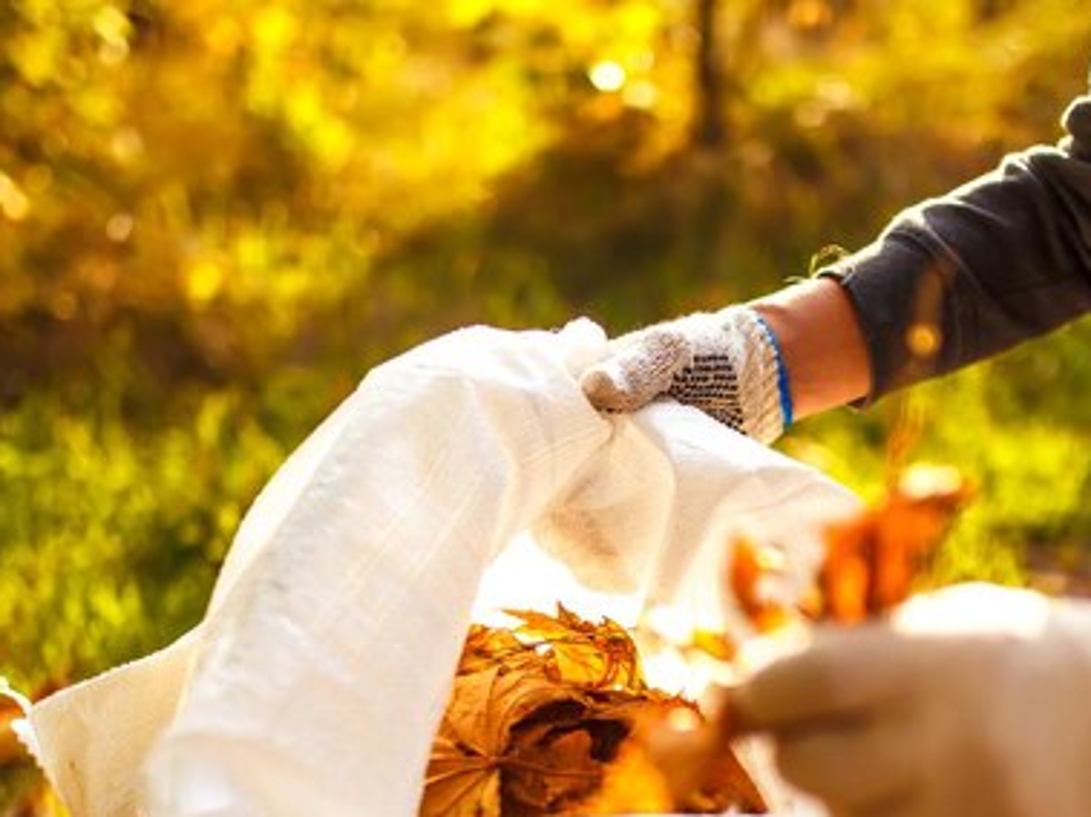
Operator: Could you check which is nearer to the camera, the gray knit glove at pixel [698, 372] or the white glove at pixel [1000, 740]? Tell me briefly.
Robot: the white glove
